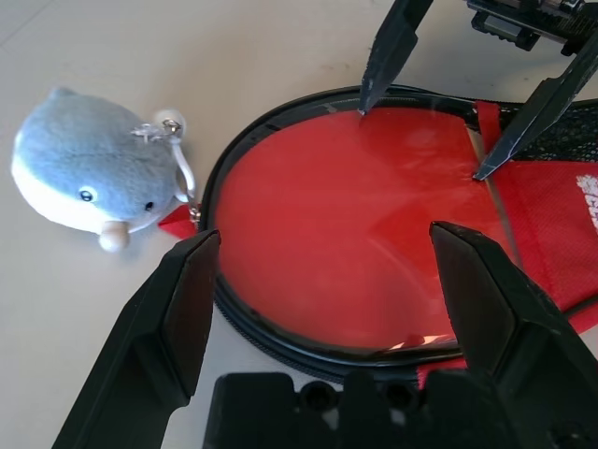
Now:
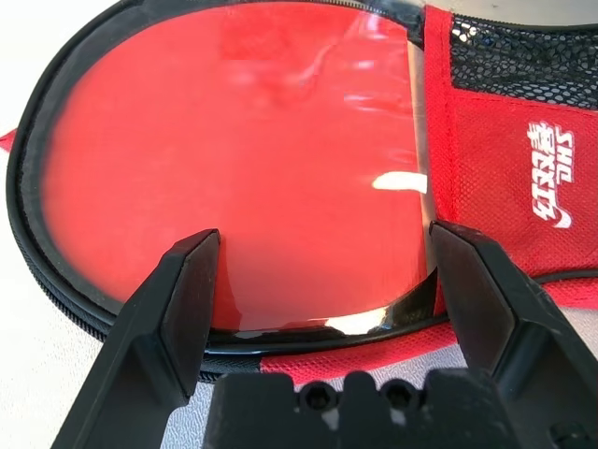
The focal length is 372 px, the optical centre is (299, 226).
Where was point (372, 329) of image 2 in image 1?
hidden
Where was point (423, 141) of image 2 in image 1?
[497, 206]
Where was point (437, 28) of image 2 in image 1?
[490, 123]
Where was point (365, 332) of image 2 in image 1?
hidden
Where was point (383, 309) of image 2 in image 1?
hidden
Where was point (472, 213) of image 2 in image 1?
[545, 254]
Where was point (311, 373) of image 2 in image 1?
hidden
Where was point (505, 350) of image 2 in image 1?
on the gripper
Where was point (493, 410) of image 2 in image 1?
on the gripper
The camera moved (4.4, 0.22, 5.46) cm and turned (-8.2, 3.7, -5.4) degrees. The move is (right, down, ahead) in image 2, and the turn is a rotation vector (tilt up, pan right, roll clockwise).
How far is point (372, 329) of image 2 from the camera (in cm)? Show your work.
Same point in image 1: hidden, so can't triangulate
Depth ≈ 10.5 cm
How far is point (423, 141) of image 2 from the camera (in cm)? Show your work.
Same point in image 1: (497, 206)
Lens distortion: small
With the camera's turn undone = (497, 206) rotated by (8.2, -3.7, 5.4) degrees = (473, 171)
Disparity in x = 473 − 423 = 50 px
Pixels from centre = 473 − 299 = 174 px
Depth = (focal length × move right − pixels from centre × move ahead) ÷ disparity = (372 × 4.4 − 174 × 5.46) ÷ 50 = (1636.8 − 950.04) ÷ 50 = 686.76 ÷ 50 = 13.7 cm
